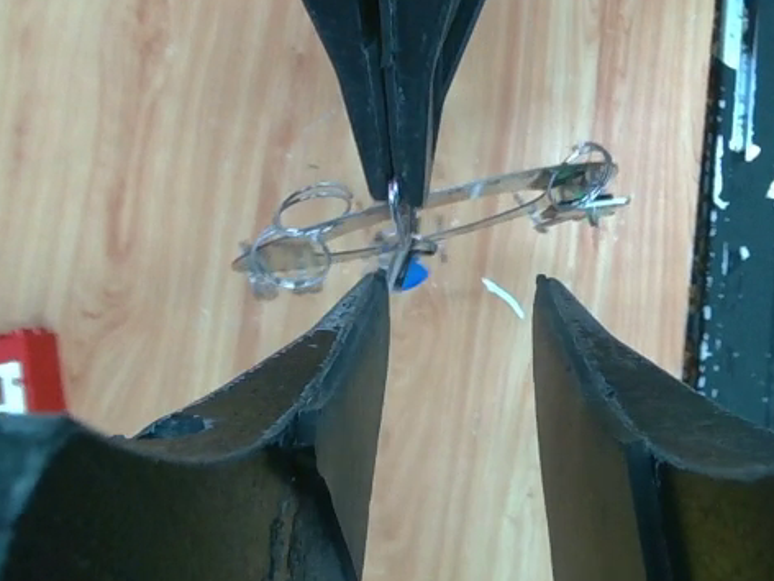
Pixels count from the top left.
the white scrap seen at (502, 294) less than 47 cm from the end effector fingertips Yes.
